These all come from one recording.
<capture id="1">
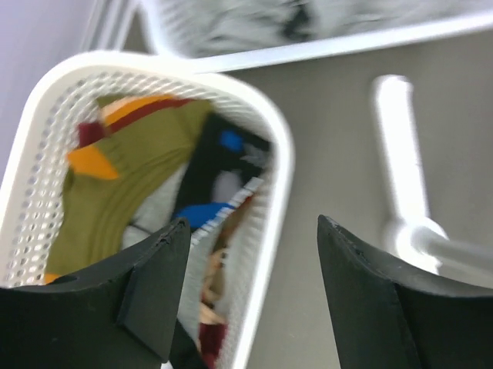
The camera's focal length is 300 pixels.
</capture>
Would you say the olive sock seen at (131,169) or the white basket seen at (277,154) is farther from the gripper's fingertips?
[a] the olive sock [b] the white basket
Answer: [a]
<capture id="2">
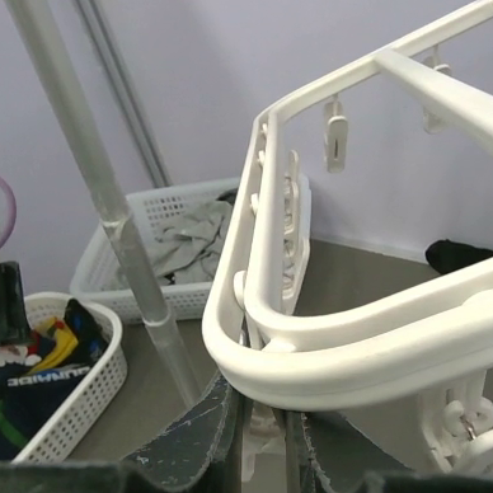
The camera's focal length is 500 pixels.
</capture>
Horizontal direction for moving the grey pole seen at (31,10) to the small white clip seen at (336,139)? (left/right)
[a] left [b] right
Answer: [b]
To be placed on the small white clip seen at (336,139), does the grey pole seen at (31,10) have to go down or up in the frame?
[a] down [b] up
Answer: [a]
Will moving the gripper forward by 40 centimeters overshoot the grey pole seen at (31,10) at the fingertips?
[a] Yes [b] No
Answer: [a]
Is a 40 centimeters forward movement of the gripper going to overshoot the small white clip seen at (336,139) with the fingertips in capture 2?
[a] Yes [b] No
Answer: [a]
